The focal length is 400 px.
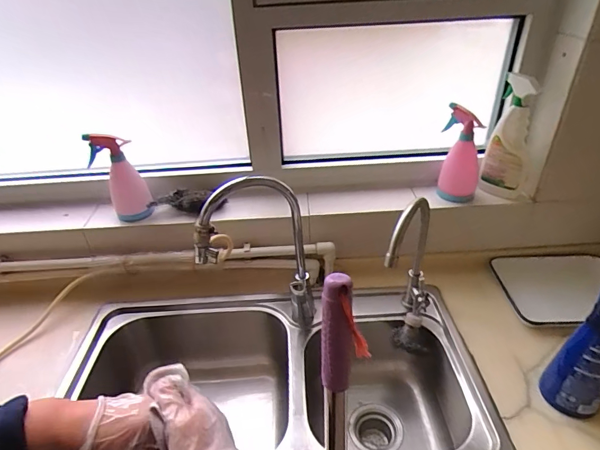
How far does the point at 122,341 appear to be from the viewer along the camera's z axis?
84.6 cm

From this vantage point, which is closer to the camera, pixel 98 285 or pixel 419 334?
pixel 419 334

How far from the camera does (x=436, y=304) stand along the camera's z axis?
34.01 inches

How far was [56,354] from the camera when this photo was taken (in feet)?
2.632

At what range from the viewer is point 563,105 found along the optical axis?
30.10 inches

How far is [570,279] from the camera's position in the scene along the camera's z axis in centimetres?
85.5

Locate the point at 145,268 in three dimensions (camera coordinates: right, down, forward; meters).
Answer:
(-0.350, 0.098, 0.901)

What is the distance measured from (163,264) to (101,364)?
0.769 feet

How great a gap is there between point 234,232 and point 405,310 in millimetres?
412

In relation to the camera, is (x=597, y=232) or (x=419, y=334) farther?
(x=597, y=232)

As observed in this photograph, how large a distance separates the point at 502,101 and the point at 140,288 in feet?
2.976

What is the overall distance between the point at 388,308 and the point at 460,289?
0.589ft

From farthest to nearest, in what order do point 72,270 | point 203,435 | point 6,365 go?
point 72,270 > point 6,365 > point 203,435

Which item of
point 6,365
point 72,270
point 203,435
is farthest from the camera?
point 72,270

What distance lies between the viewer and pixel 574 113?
0.781 metres

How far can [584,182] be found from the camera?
880 mm

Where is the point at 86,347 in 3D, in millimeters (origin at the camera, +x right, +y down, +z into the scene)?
(-441, 253, 822)

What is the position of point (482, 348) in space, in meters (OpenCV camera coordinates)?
(0.360, 0.244, 0.787)

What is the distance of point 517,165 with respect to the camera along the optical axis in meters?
0.860

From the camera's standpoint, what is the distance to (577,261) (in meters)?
0.892

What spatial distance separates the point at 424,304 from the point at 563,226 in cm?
42.2

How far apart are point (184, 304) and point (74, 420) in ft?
1.630
